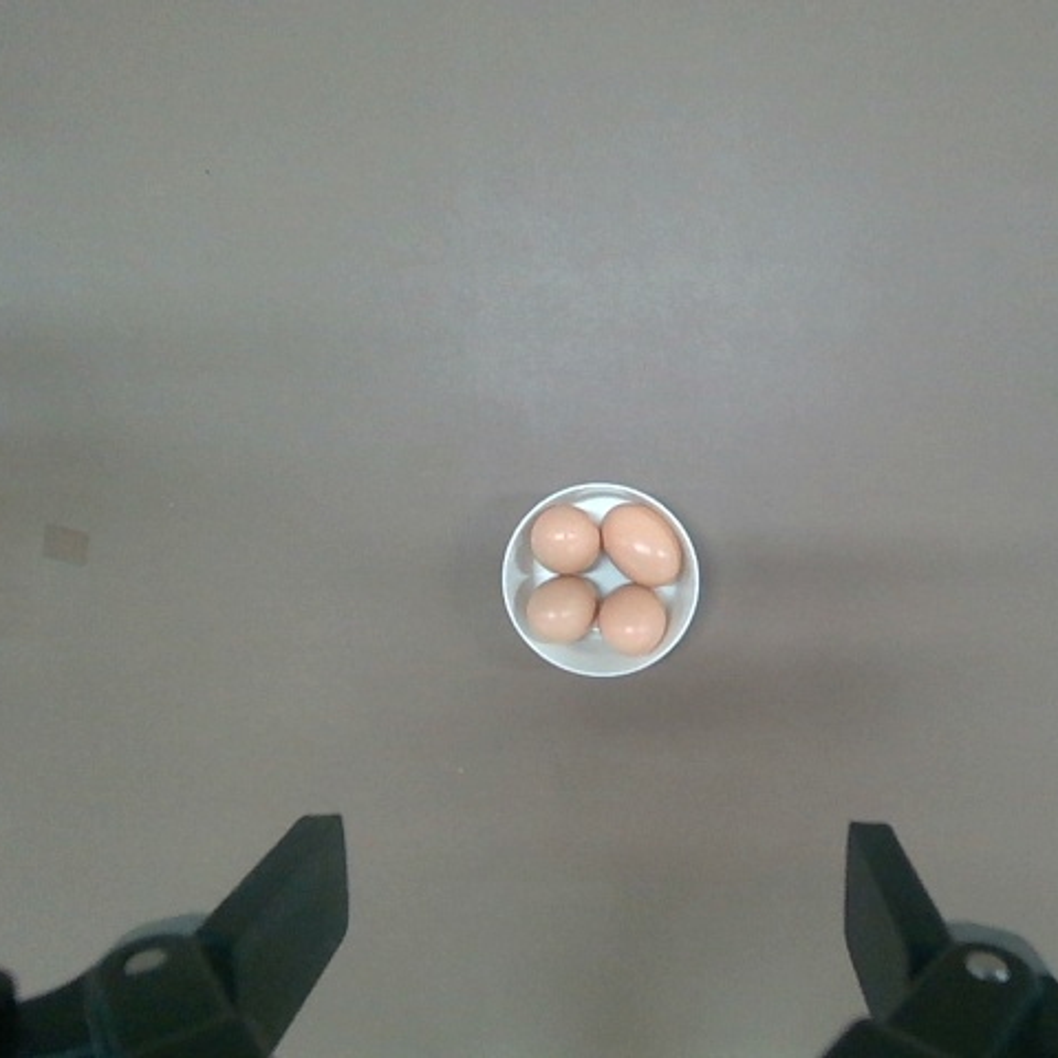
estimated width of the bowl near x=589, y=655:
0.120m
d(the bowl near x=589, y=655, the egg near x=638, y=538):
0.080m
the egg near x=638, y=538 camera depth:
0.514m
the egg near x=638, y=538_width:
0.056m
the bowl near x=589, y=655 depth value:
0.530m
